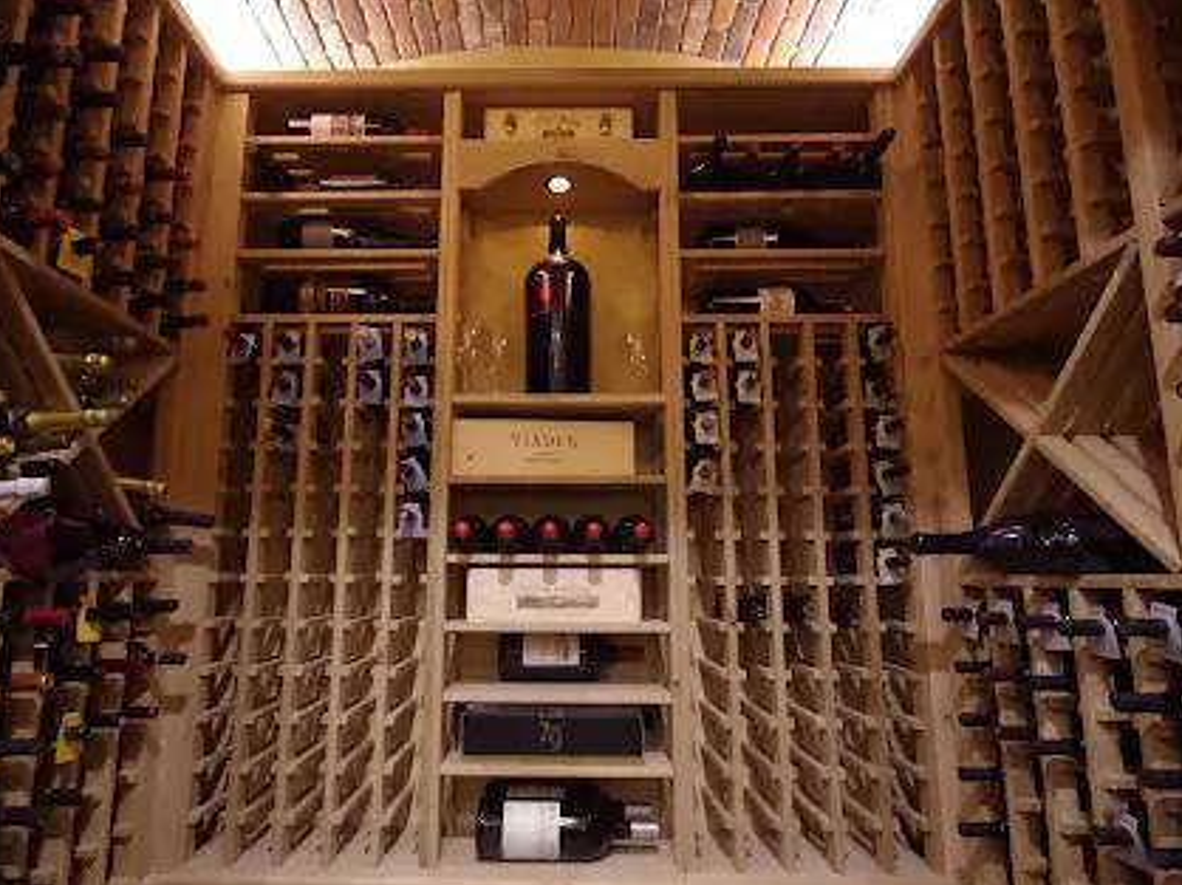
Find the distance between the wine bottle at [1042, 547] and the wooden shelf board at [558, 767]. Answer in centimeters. 115
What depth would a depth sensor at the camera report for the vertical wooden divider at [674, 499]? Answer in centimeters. 205
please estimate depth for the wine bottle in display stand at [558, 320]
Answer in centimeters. 219
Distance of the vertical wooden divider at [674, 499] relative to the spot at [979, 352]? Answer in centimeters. 82
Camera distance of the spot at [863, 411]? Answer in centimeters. 212
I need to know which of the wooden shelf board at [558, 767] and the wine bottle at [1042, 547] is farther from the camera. wooden shelf board
